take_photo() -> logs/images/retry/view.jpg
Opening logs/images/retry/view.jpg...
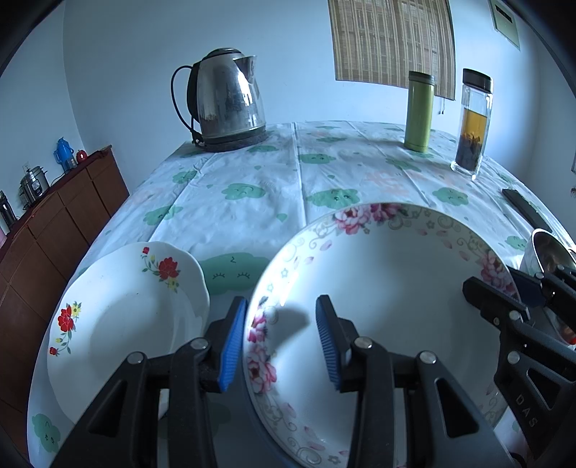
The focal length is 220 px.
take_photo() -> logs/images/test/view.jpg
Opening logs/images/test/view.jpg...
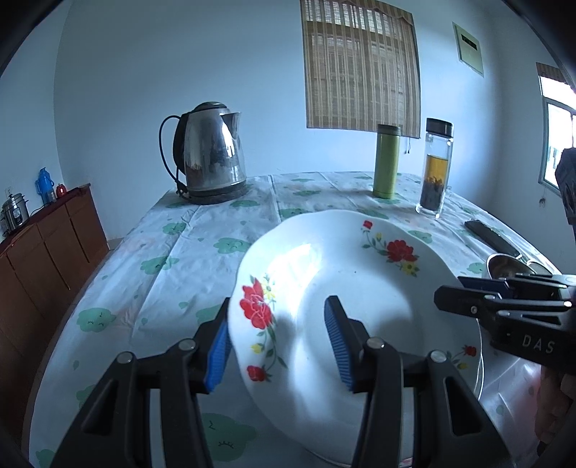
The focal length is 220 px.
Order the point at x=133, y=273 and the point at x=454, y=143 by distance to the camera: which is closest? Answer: point at x=133, y=273
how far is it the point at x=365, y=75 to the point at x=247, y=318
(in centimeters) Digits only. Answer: 210.3
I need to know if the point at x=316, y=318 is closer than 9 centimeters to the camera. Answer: no
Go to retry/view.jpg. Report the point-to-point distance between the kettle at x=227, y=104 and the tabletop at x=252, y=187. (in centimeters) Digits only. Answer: 25.8
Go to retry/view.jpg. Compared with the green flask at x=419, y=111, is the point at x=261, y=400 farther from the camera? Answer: no
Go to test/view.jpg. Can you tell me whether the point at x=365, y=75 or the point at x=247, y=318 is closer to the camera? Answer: point at x=247, y=318
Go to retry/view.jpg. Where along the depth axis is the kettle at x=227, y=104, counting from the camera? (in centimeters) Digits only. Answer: 39.4
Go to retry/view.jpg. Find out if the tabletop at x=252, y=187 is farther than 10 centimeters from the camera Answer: yes
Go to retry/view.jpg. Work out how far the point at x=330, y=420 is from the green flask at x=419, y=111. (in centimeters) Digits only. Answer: 51.9
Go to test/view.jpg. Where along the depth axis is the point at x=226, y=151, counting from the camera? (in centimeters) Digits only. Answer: 47.7
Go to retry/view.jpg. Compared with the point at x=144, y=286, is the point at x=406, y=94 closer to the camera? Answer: no
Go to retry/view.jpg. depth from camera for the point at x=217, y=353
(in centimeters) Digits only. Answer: 7.0
